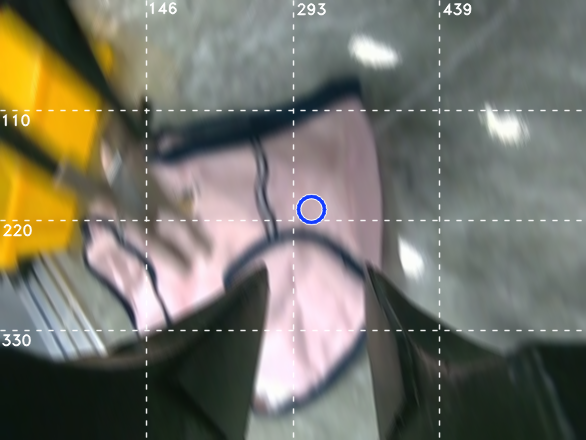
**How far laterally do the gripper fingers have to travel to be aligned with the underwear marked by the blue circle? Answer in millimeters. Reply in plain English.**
I need to move sideways to line up with the underwear marked by the blue circle, and the move is 6 millimetres left.

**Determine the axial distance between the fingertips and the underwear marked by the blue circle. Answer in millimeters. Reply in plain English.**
The forward distance from the fingertips along the gripper's axis to the underwear marked by the blue circle is 85 millimetres.

